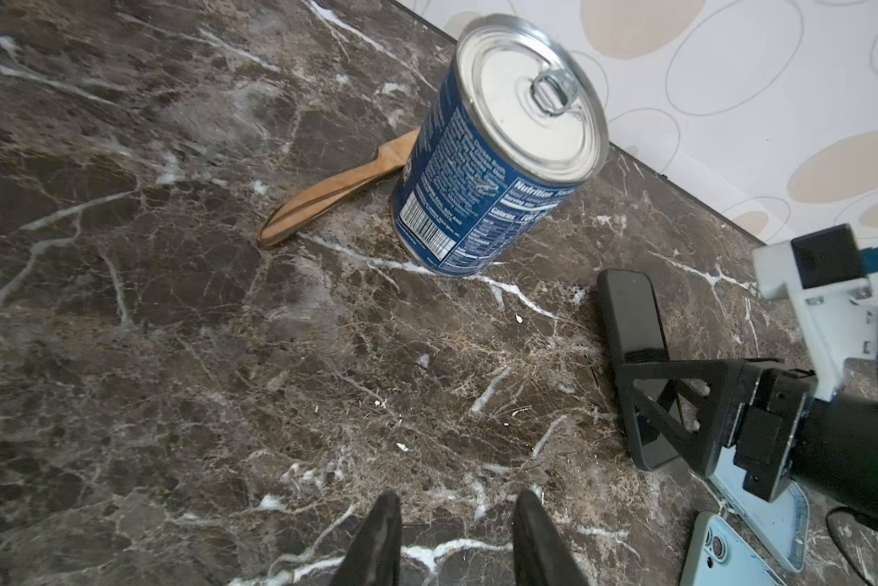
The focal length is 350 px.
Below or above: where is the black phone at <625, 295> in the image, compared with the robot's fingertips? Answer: Above.
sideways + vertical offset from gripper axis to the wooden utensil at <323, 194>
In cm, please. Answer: Left: 8.0 centimeters, up: 5.1 centimeters.
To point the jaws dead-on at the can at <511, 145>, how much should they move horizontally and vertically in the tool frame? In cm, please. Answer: Right: 2.5 centimeters, up: 8.0 centimeters.
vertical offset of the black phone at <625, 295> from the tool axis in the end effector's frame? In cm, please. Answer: Down: 3.2 centimeters.
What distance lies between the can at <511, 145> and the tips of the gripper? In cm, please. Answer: 13.1 centimeters.
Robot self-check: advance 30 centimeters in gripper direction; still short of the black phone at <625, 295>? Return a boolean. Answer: False
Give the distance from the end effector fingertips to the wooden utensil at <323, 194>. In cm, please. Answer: 19.0 centimeters.
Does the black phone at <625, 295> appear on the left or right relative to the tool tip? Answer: Right.
